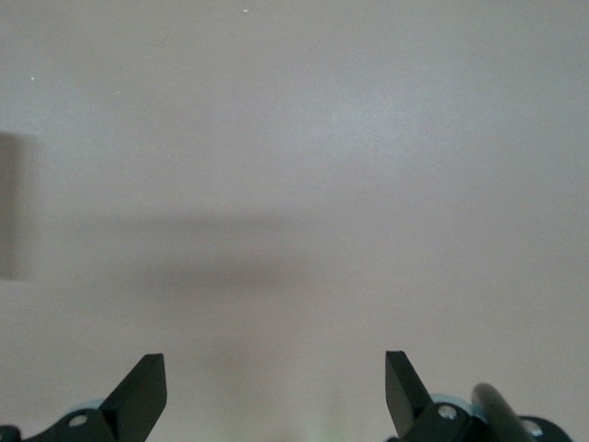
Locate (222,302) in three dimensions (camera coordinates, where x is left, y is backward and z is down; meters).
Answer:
(0.124, -0.652, 0.141)

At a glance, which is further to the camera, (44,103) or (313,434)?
(313,434)

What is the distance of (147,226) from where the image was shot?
0.637 m

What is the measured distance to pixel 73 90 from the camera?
608mm

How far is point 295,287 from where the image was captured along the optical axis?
0.644 m

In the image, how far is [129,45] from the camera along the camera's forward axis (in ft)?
1.954

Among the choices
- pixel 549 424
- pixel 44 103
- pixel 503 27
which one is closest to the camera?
pixel 549 424

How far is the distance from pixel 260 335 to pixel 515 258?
0.457 metres

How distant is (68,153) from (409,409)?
675 mm

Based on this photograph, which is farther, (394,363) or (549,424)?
(394,363)

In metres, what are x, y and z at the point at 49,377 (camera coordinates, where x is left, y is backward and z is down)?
(0.447, -0.684, 0.287)

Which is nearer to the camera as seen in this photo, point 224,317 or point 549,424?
point 549,424

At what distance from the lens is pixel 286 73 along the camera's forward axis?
1.947 ft

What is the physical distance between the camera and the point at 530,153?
1.963 feet

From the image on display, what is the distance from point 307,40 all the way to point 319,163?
0.194 m

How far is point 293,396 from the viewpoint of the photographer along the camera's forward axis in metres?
0.674

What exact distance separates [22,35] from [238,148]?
0.384 meters

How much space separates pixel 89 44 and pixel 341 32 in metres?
0.402

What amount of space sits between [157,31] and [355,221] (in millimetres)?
439

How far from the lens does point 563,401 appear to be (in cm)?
65.8

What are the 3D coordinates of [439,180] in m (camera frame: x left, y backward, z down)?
(-0.238, -0.609, -0.067)

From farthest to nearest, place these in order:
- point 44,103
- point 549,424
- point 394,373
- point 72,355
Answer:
point 72,355
point 44,103
point 394,373
point 549,424

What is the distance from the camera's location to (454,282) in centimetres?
63.4
